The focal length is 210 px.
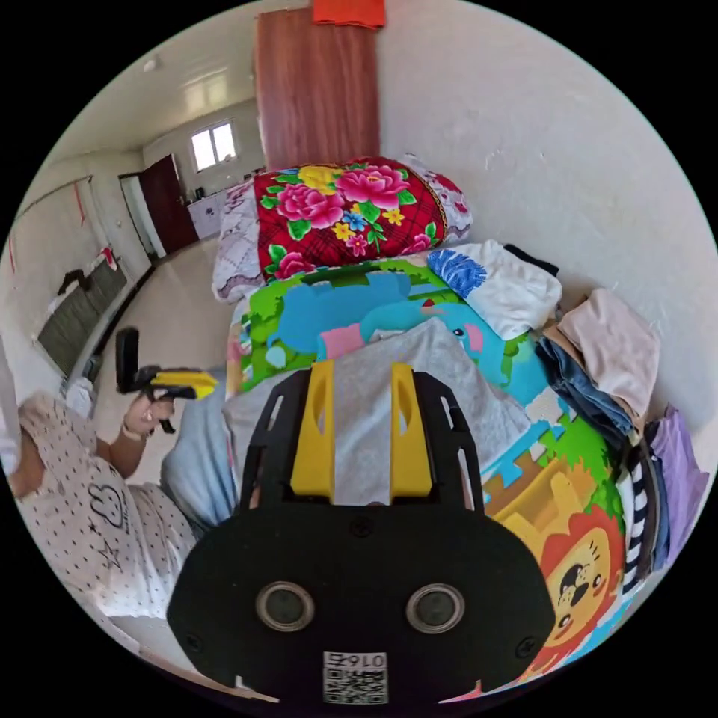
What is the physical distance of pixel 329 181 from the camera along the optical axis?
641 millimetres

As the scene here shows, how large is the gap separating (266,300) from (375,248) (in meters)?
0.385

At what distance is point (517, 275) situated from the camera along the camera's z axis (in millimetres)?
481

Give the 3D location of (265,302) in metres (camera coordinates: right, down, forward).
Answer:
(-0.274, -0.180, 0.548)

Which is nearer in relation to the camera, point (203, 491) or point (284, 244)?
point (203, 491)

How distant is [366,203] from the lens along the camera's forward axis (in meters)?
0.617

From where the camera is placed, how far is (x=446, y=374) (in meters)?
0.383

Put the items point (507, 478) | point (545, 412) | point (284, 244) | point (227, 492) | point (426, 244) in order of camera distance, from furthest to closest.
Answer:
1. point (426, 244)
2. point (284, 244)
3. point (227, 492)
4. point (545, 412)
5. point (507, 478)

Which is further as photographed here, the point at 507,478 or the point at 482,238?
the point at 482,238

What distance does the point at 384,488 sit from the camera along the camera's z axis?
0.266m

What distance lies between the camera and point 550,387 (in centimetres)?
36.3

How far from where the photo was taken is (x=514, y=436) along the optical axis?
29.1 centimetres

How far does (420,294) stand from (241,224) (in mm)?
646

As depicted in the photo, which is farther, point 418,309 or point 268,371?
point 418,309

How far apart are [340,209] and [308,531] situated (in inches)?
31.76

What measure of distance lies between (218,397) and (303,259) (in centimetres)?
45.3

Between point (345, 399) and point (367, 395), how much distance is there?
3.9 cm

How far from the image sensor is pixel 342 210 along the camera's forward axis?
60.4 centimetres

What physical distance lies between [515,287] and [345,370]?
1.650 ft

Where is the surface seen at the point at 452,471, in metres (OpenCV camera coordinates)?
(0.031, 0.036, 0.063)

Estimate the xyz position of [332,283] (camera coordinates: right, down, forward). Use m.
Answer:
(-0.085, -0.239, 0.585)

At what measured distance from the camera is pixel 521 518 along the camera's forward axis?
0.708 feet

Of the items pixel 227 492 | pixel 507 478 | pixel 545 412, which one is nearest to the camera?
pixel 507 478
